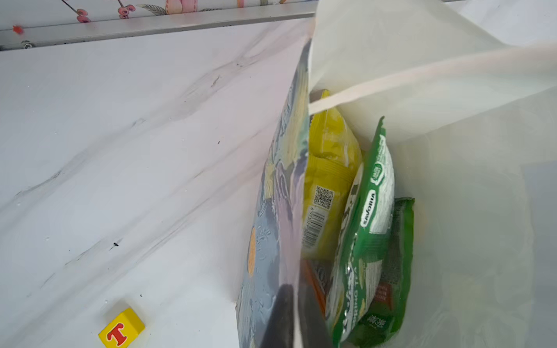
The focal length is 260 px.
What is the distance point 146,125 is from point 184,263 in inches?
6.82

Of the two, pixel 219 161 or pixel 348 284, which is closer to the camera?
pixel 348 284

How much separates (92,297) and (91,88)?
0.791 feet

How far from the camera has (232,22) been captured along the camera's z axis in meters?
0.405

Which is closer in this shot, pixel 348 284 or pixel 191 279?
pixel 348 284

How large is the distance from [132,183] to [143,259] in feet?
0.287

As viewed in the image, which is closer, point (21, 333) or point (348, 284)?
point (348, 284)

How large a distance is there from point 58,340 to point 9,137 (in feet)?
0.756

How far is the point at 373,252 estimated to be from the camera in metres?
0.186

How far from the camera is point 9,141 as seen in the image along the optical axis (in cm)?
34.1

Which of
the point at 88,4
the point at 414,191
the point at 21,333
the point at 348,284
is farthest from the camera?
the point at 88,4

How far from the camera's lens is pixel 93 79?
0.361m

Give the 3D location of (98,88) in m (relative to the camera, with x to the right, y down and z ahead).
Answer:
(-0.238, -0.108, 0.359)

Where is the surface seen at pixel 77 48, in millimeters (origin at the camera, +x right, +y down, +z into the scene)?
(-272, -161, 366)

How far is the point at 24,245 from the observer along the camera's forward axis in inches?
12.81

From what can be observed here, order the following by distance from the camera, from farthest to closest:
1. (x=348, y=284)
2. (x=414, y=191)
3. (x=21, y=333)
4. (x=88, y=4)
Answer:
1. (x=88, y=4)
2. (x=21, y=333)
3. (x=414, y=191)
4. (x=348, y=284)

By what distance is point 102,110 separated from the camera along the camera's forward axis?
1.166 feet

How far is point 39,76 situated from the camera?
35.6 centimetres

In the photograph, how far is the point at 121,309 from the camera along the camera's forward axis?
0.322 metres

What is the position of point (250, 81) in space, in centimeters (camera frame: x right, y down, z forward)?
(-3.9, -12.7, 37.8)

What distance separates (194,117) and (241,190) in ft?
0.374

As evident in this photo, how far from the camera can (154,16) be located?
1.311 feet

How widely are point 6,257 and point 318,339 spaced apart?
0.402 metres
